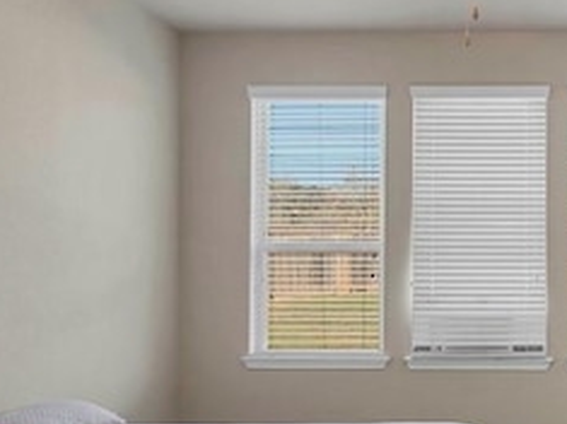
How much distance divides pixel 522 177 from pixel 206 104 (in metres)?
2.17

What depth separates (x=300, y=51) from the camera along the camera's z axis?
4.20 metres

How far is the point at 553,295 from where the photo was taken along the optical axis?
363cm

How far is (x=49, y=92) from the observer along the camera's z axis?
3308 mm

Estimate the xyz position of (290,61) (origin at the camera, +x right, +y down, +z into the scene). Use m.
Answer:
(0.10, -1.00, 4.22)

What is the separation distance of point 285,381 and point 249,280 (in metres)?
0.72

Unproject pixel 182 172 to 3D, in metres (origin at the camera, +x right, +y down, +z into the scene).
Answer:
(-0.59, -0.26, 4.44)

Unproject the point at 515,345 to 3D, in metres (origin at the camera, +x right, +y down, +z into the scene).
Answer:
(1.50, 0.88, 3.68)

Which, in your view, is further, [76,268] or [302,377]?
[302,377]

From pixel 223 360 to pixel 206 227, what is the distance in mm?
892

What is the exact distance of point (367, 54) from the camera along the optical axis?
13.3ft

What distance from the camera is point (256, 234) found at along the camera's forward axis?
14.3 feet

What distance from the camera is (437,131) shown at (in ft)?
12.8

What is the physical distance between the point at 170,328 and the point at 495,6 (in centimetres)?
289

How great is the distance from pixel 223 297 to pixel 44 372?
4.30 ft

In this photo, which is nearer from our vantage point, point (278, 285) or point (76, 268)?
point (76, 268)

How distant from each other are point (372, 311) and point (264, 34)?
6.51 feet

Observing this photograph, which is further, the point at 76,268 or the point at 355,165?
the point at 355,165

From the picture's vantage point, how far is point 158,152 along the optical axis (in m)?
4.20

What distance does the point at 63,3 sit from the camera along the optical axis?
11.1 feet

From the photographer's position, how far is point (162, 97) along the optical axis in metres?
4.26
